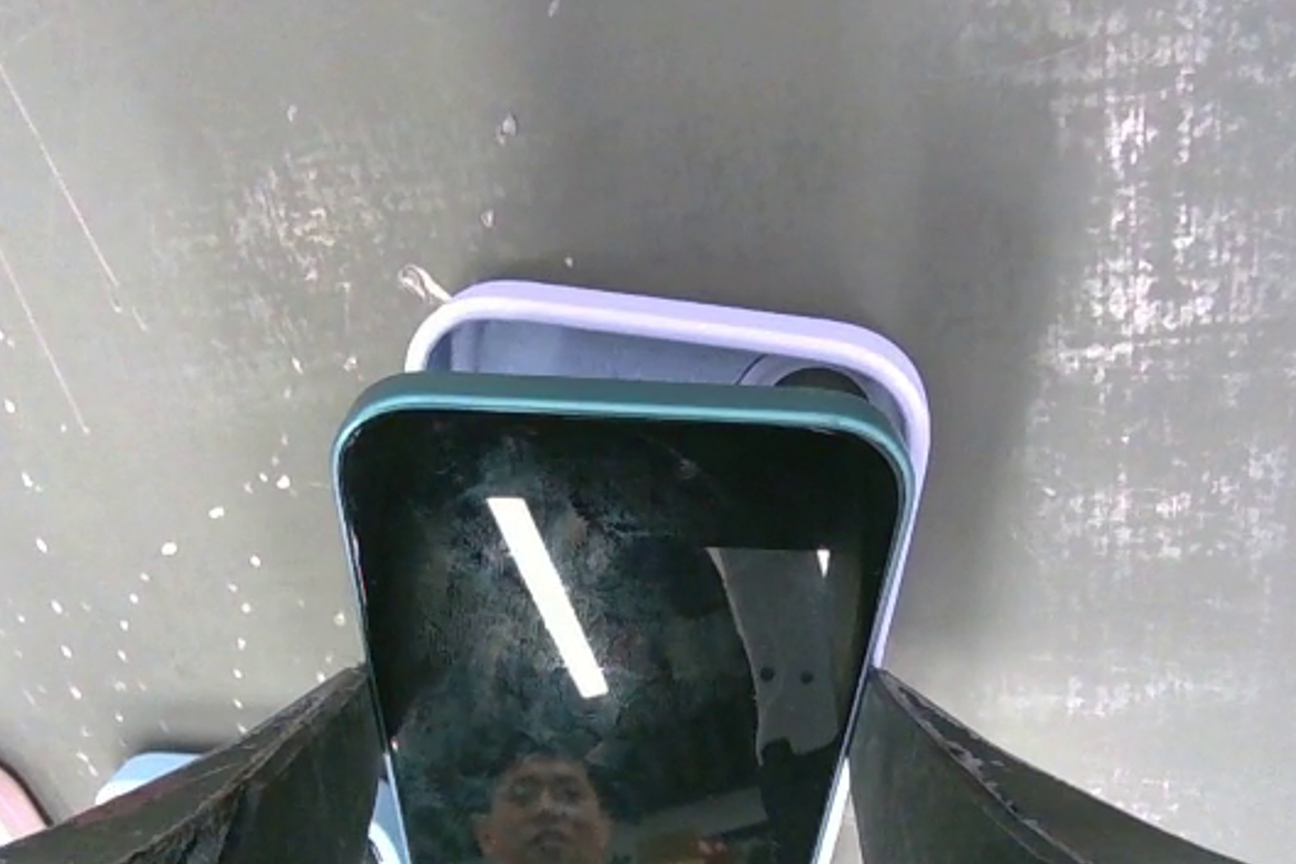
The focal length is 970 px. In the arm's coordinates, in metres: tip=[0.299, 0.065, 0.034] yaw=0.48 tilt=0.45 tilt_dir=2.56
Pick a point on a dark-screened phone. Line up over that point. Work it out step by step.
Dark-screened phone: pixel (619, 698)
Going straight down, the gripper lands at: (618, 688)
Offset right in the picture ≈ 0.001 m
Offset up in the picture ≈ 0.003 m
Picture right, in the arm's axes = (cos(yaw), sin(yaw)) = (cos(0.48), sin(0.48)) = (0.887, 0.462)
Picture up, in the arm's axes = (-sin(yaw), cos(yaw)) = (-0.462, 0.887)
Move = offset right × picture right + offset up × picture up = 0.001 × (0.887, 0.462) + 0.003 × (-0.462, 0.887) = (0.000, 0.003) m
Goal = tip + move = (0.299, 0.065) + (0.000, 0.003) = (0.299, 0.068) m
Distance to move = √(0.000² + 0.003²) = 0.003 m
Already lined up (within 0.02 m)? 0.003 < 0.02, so yes
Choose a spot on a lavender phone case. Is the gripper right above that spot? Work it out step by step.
Lavender phone case: pixel (668, 330)
Going straight down, the gripper lands at: (618, 688)
Offset right in the picture ≈ 0.005 m
Offset up in the picture ≈ 0.055 m
Picture right, in the arm's axes = (cos(yaw), sin(yaw)) = (cos(0.48), sin(0.48)) = (0.887, 0.462)
Picture up, in the arm's axes = (-sin(yaw), cos(yaw)) = (-0.462, 0.887)
Move = offset right × picture right + offset up × picture up = 0.005 × (0.887, 0.462) + 0.055 × (-0.462, 0.887) = (-0.021, 0.051) m
Goal = tip + move = (0.299, 0.065) + (-0.021, 0.051) = (0.278, 0.116) m
Distance to move = √((-0.021)² + 0.051²) = 0.055 m
Lined up (within 0.02 m)? 0.055 ≥ 0.02, so no
